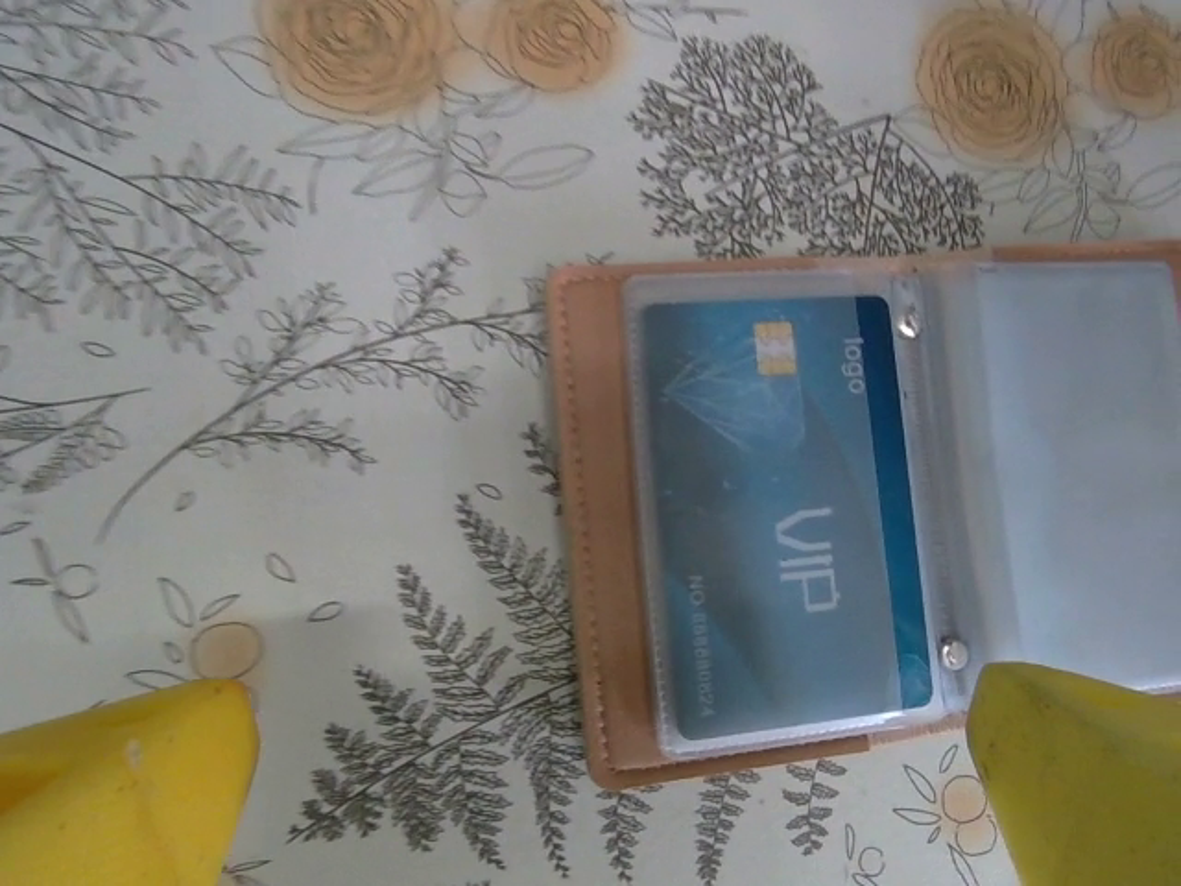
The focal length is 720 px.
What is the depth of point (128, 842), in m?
0.072
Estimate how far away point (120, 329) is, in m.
0.139
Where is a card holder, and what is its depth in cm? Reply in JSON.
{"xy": [966, 410], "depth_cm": 15.7}
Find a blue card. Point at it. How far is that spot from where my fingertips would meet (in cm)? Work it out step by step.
Where the fingertips would meet: pixel (610, 707), depth ≈ 9.4 cm
Blue card: pixel (788, 613), depth ≈ 14.2 cm
Forward = object depth - fingertip depth = 14.2 - 9.4 = 4.8 cm
Right of the fingertips ≈ 3.6 cm
Down from the fingertips ≈ -0.1 cm
Distance = sqrt(forward^2 + right^2 + down^2) = sqrt(4.8^2 + 3.6^2 + (-0.1)^2) = 6.0 cm
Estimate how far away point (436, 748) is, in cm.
14.0
